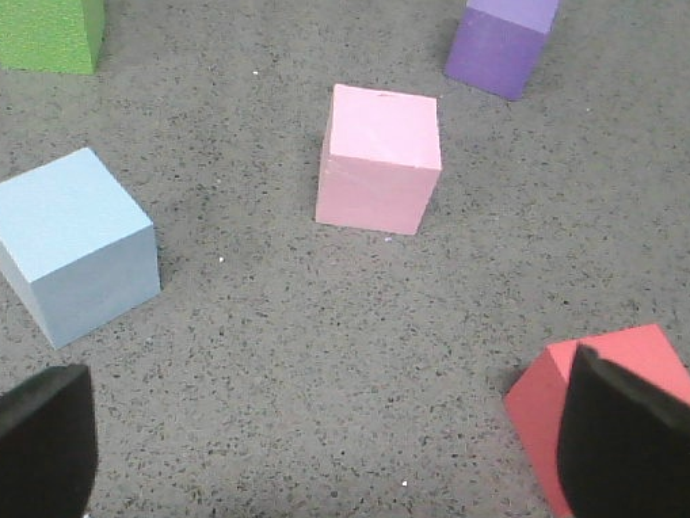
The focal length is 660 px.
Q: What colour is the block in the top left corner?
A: The block in the top left corner is bright green.
Q: What's the camera's distance to the point at <75, 506>?
A: Its depth is about 3.6 in.
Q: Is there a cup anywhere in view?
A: No, there is no cup.
Q: The red cube @ <639, 351> or the green cube @ <38, 8>, farther from camera?
A: I'd go with the green cube.
Q: I'd like the distance from the camera to the point at <44, 236>.
A: It's about 11.6 in away.
Q: What is the distance between the camera and the pink cube @ <380, 159>?
A: Estimated at 14.2 in.
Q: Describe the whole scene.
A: Several plain blocks in different colours are spread out on a speckled grey surface. Two dark gripper fingers reach in from the lower left and lower right, and the one on the right covers part of a block.
